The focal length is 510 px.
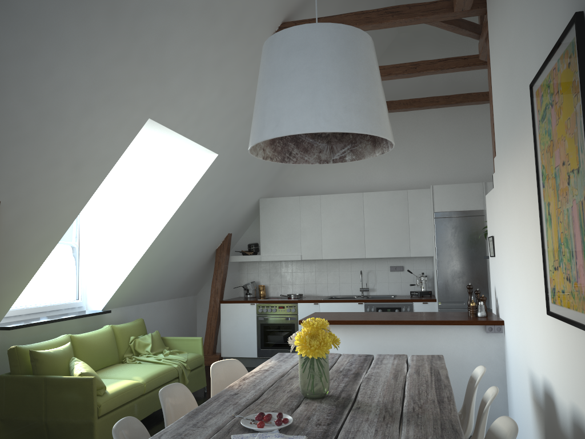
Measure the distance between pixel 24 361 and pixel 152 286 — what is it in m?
2.34

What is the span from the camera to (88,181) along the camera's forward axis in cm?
391

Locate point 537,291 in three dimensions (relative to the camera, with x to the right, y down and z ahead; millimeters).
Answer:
(1372, 405, 2840)

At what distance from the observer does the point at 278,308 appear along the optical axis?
6875 millimetres

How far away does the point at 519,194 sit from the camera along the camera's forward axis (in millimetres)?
3198

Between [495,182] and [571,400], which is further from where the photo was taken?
[495,182]

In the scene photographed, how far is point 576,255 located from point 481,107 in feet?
18.5

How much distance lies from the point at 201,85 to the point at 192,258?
120 inches

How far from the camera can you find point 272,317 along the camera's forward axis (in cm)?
689

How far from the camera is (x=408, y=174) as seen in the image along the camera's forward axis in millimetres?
7328

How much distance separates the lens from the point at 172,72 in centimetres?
386

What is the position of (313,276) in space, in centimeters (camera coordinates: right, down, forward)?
(32, 85, 754)

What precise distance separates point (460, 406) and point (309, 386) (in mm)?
2306

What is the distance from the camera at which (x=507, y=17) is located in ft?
10.9

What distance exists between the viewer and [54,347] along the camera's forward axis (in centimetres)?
433

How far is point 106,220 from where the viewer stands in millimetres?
5658

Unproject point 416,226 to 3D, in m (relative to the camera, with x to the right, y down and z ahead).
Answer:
(1.66, 0.09, 6.80)

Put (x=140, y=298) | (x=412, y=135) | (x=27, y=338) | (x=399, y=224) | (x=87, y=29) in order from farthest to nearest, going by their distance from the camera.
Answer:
(x=412, y=135) → (x=399, y=224) → (x=140, y=298) → (x=27, y=338) → (x=87, y=29)

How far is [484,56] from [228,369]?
3.70 metres

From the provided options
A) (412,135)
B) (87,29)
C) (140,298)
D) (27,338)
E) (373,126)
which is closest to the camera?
(373,126)

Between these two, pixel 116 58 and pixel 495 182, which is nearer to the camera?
pixel 116 58

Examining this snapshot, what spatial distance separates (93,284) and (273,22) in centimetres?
340

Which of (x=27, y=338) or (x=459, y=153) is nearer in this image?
(x=27, y=338)
